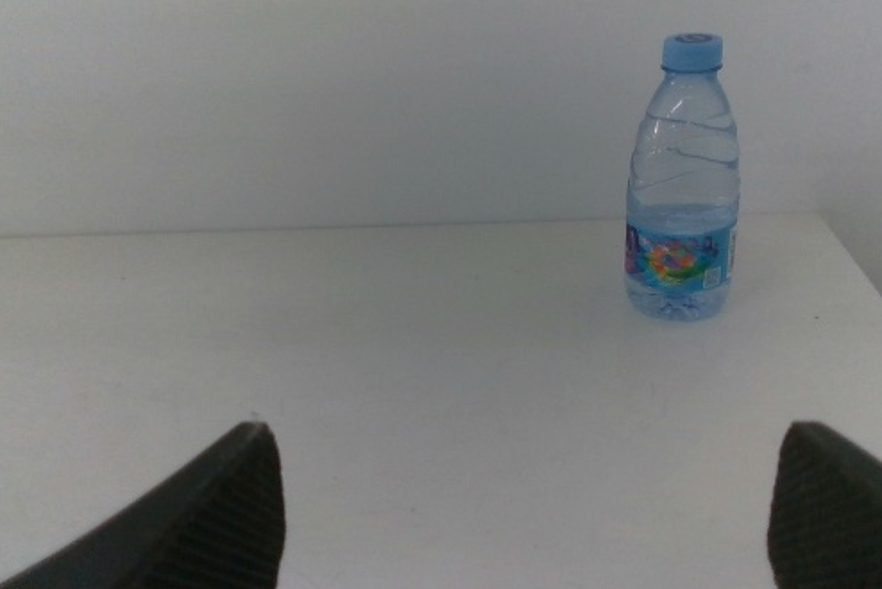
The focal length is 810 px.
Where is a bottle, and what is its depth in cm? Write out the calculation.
Location: (686, 158)
Endpoints: (678, 319), (687, 35)
Span in the image = √((687 − 678)² + (319 − 35)²) = 284 px
Actual span ≈ 16.7 cm
Depth = focal length × actual span ÷ span in the image = 810 × 16.7 ÷ 284 = 47.6 cm
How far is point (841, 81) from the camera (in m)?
0.58
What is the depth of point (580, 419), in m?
0.42
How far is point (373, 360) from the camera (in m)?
0.48
